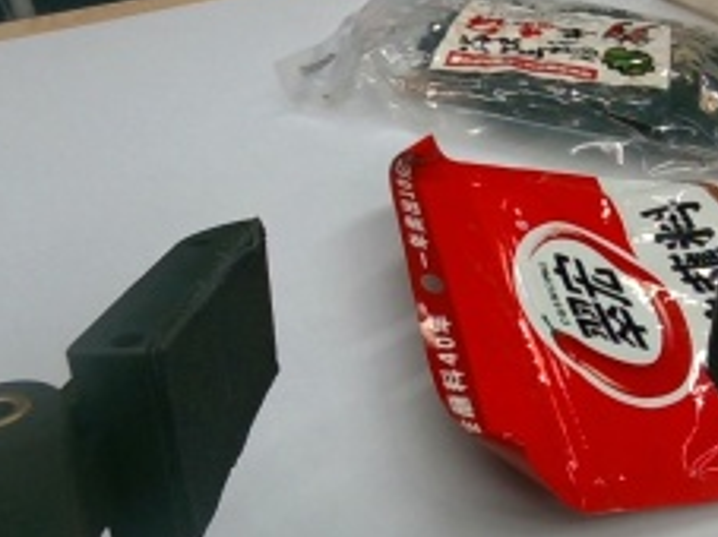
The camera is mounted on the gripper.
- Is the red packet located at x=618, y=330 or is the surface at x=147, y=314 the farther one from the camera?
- The red packet located at x=618, y=330.
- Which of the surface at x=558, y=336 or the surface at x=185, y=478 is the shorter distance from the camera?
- The surface at x=185, y=478.
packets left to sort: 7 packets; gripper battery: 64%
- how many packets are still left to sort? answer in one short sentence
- there are 7 packets left to sort.
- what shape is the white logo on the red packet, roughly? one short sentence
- the logo is roughly oval.
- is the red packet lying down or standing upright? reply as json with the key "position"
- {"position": "lying down"}
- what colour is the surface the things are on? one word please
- white
